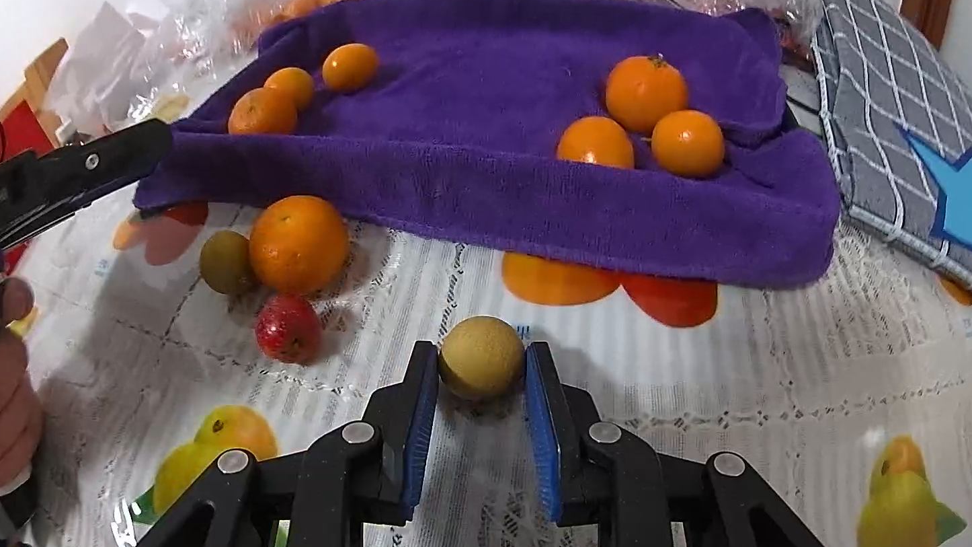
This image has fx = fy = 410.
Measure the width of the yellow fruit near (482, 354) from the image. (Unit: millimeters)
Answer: roughly 24 millimeters
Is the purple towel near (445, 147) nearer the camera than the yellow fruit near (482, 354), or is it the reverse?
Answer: The nearer one is the yellow fruit.
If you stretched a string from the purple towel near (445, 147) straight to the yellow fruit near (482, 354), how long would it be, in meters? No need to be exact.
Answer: That's roughly 0.07 meters.
